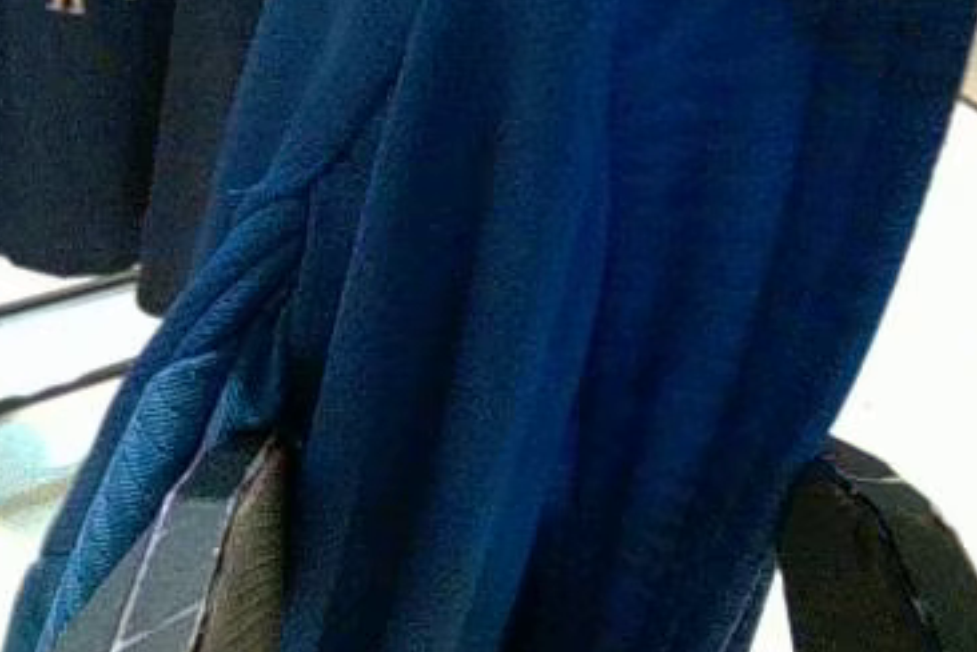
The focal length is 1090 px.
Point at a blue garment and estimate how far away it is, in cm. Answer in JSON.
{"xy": [601, 76], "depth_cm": 9.2}
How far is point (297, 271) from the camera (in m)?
0.104
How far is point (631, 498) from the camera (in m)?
0.097
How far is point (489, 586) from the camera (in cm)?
9.6
